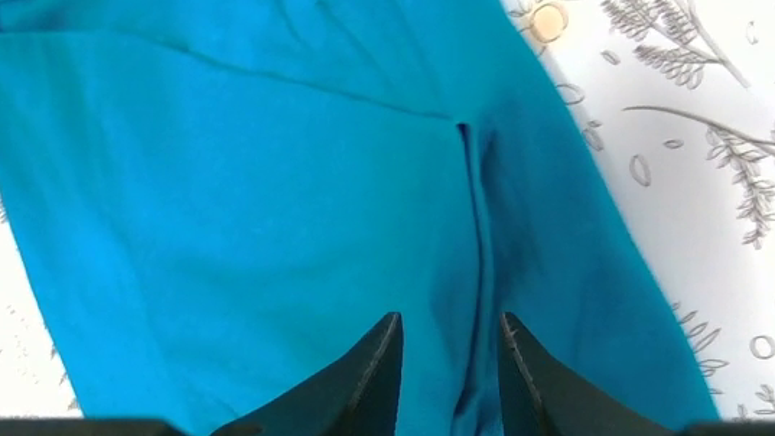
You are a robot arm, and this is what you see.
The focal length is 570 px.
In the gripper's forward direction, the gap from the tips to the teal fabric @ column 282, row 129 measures 7.5cm.
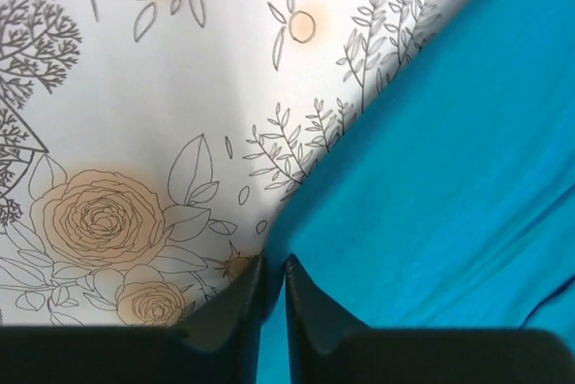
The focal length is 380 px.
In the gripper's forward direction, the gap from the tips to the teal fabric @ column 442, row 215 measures 1.9cm.
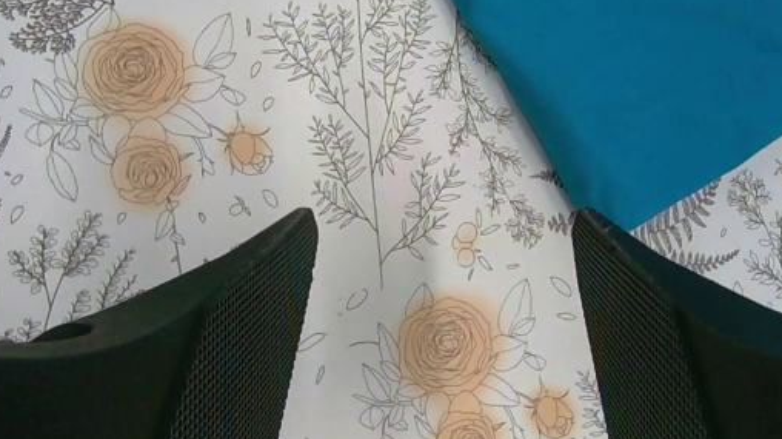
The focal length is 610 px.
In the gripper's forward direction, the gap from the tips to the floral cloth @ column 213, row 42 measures 11.3cm.
